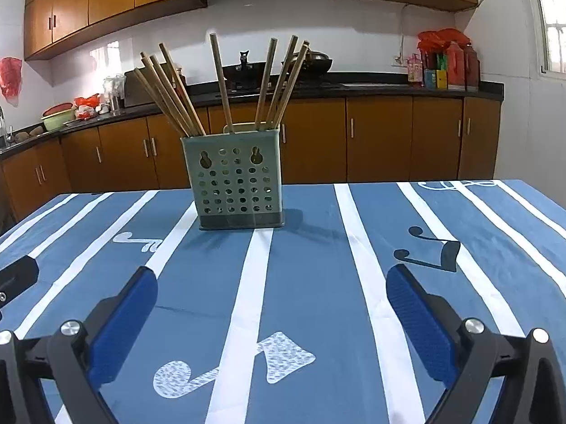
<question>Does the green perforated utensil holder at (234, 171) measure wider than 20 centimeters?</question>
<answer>no</answer>
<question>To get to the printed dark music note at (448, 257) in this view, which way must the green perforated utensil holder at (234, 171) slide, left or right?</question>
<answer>right</answer>
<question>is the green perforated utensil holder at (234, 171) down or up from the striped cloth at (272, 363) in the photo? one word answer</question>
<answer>up</answer>
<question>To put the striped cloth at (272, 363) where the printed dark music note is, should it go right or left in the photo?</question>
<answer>right</answer>
